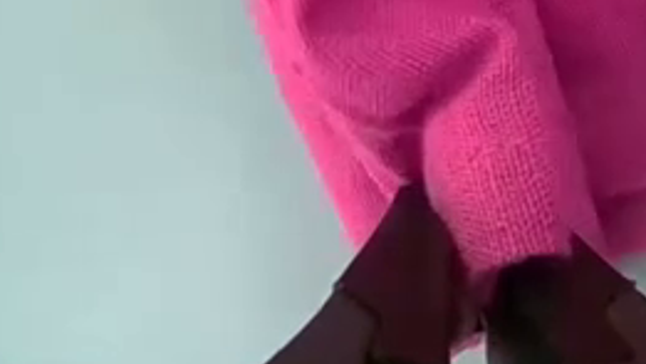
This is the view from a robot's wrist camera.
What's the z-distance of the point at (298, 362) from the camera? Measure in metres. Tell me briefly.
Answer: The distance between the lens and the point at (298, 362) is 0.064 metres.
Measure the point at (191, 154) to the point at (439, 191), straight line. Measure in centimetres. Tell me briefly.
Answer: Between the point at (191, 154) and the point at (439, 191), the distance is 11.2 centimetres.
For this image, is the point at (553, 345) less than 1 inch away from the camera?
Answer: No
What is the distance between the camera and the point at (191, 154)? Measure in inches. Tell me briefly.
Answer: The camera is separated from the point at (191, 154) by 7.9 inches.
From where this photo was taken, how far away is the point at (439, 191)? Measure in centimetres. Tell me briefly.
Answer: Looking through the camera, the point at (439, 191) is about 10.0 centimetres away.
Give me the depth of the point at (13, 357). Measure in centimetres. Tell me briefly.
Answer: Looking through the camera, the point at (13, 357) is about 27.4 centimetres away.
